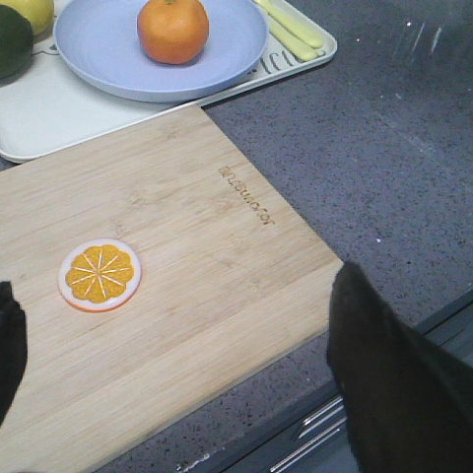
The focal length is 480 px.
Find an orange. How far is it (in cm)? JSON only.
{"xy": [173, 27], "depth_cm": 47.2}
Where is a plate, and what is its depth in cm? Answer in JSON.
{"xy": [97, 43], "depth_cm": 54.7}
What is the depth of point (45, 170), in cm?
40.1
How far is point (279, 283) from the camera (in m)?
0.338
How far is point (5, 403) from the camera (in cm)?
9.7
